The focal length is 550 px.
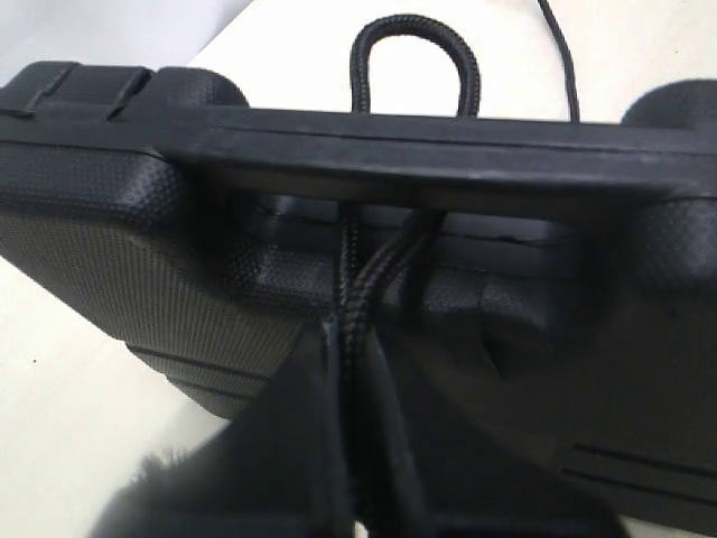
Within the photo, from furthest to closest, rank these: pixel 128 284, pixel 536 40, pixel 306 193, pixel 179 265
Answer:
pixel 536 40, pixel 128 284, pixel 179 265, pixel 306 193

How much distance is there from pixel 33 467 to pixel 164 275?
0.250 meters

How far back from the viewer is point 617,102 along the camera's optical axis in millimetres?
418

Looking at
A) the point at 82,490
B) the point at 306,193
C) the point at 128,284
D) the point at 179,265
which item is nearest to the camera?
the point at 306,193

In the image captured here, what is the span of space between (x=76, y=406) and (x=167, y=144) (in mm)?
276

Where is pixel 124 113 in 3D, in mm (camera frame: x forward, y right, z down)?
(153, -64, -36)

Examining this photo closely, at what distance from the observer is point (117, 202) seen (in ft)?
0.444

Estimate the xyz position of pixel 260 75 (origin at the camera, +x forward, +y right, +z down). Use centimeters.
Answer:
(51.9, -9.0, -15.8)

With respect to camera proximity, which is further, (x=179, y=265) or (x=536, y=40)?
(x=536, y=40)

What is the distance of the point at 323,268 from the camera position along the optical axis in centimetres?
15.9

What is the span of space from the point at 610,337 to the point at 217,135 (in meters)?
0.103

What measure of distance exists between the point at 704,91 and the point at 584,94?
0.340 metres

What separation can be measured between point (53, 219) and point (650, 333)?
0.482 feet

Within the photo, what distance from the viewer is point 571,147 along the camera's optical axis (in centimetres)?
11.1

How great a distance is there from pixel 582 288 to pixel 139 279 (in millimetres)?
125

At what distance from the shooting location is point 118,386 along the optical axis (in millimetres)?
351

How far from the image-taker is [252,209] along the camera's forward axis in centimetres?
16.9

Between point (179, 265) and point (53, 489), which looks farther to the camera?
point (53, 489)

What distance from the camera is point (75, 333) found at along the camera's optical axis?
1.252ft

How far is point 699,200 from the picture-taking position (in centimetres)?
10.2

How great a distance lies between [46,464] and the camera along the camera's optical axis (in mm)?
329

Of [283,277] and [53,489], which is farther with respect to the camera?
[53,489]

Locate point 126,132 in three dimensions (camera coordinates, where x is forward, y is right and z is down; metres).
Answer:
(0.145, -0.060, -0.029)
